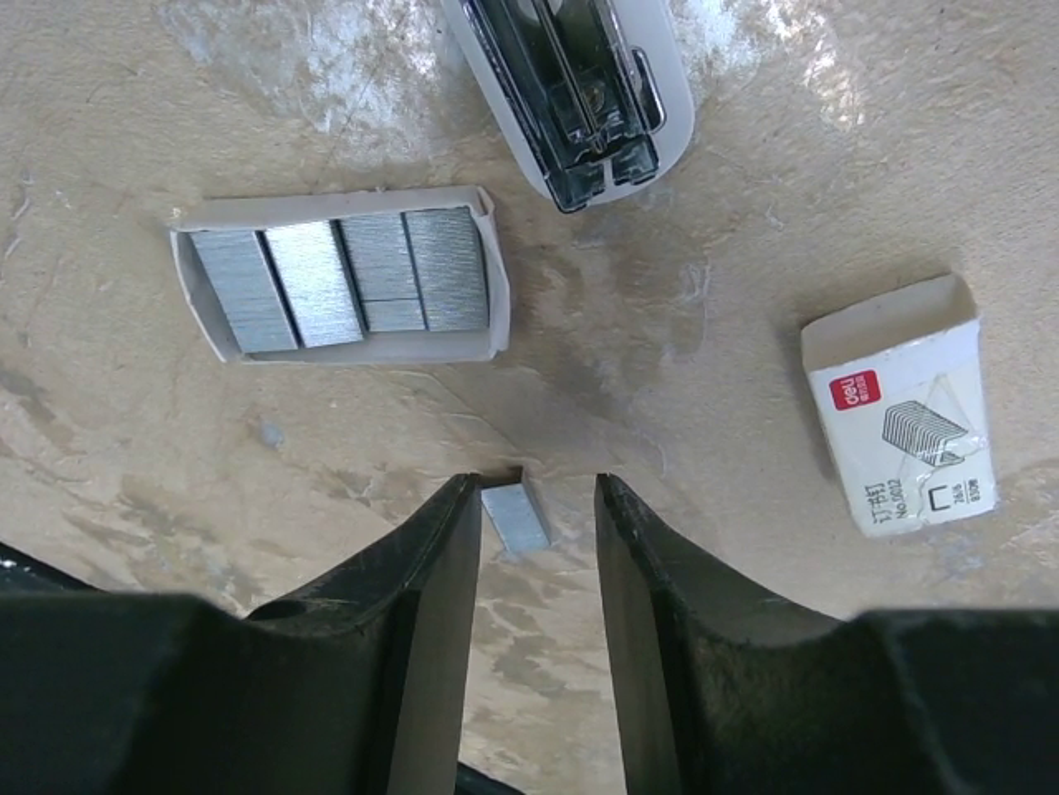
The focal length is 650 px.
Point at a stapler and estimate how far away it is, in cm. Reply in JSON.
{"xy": [583, 78], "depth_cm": 9.3}
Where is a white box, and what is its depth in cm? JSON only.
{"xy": [891, 363], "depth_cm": 12.1}
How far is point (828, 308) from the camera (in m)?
0.134
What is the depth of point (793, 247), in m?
0.126
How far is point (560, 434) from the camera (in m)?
0.160
